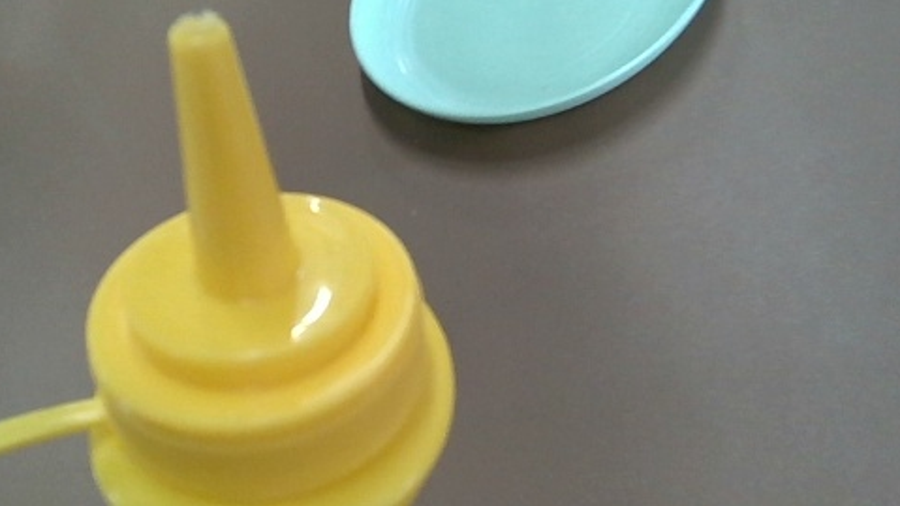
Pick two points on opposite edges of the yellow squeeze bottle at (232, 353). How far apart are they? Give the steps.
Real span ≈ 5.0 cm
Opposite edges: (88, 311), (451, 417)
Span in the image = √((451 - 88)² + (417 - 311)²) = 378 px
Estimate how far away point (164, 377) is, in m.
0.085
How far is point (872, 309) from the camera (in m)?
0.263
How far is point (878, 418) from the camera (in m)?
0.247
